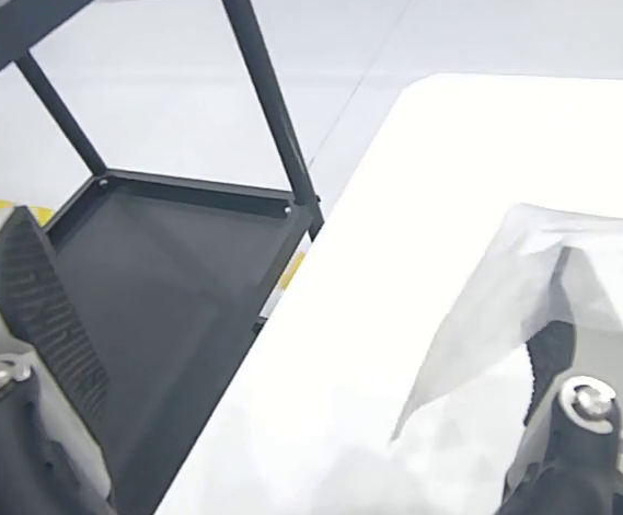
How much extra distance from the camera does pixel [284, 58] have compared with pixel [314, 451] in m? Use a full sentence. Behind pixel [314, 451], at a greater camera distance, sits pixel [284, 58], by 1.518m.
How much extra distance from the camera does pixel [189, 407] have compared with pixel [468, 428] in m? Use a full sentence. Behind pixel [468, 428], at a greater camera distance, sits pixel [189, 407], by 0.284m.
How much extra distance from the camera does pixel [494, 52] have compared with pixel [366, 232] in m? Use a full sentence. Behind pixel [366, 232], at a greater camera distance, sits pixel [494, 52], by 1.165m.
Tell me how far it is between pixel [284, 58] and pixel [314, 451]. [m] Use a full sentence. The actual distance between pixel [284, 58] and pixel [314, 451] is close to 1.702m.
Tell me the distance from the viewpoint to pixel [371, 77]. [m] Use a full sentence. The range from the camera to pixel [371, 77] is 1.537m.
How far is pixel [371, 77] located from pixel [366, 232] in m? Use a full sentence. As the crow flies, pixel [371, 77] to pixel [366, 232] is 1.348m.
